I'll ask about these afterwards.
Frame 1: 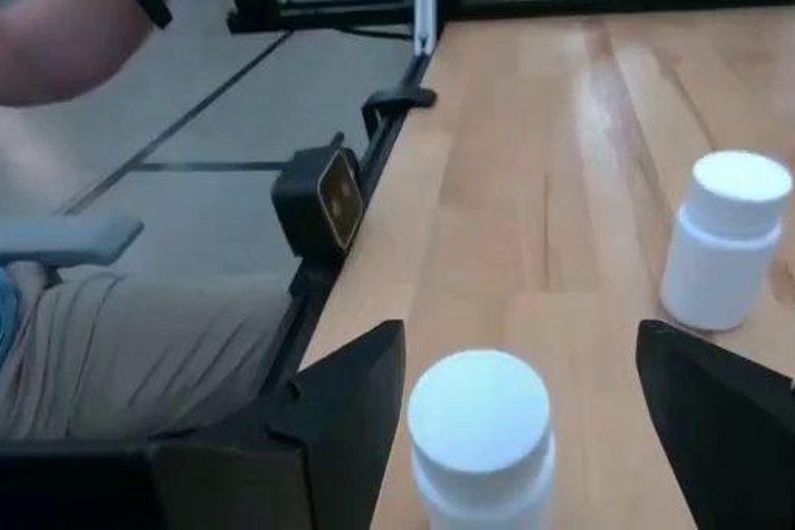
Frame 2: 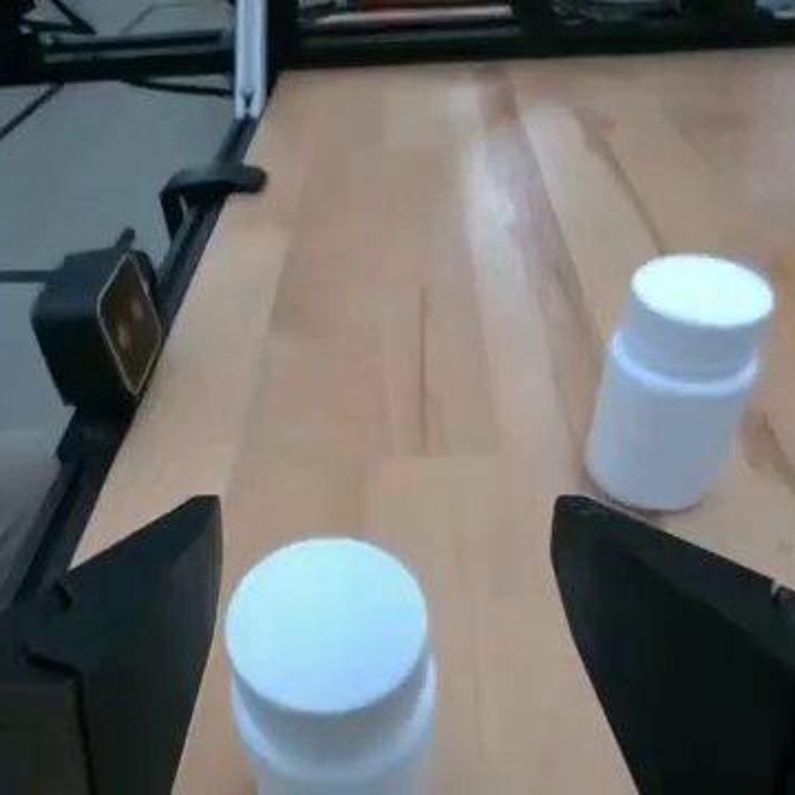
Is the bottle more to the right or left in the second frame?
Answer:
right
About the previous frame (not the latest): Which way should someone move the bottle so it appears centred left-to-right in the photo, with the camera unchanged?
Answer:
left
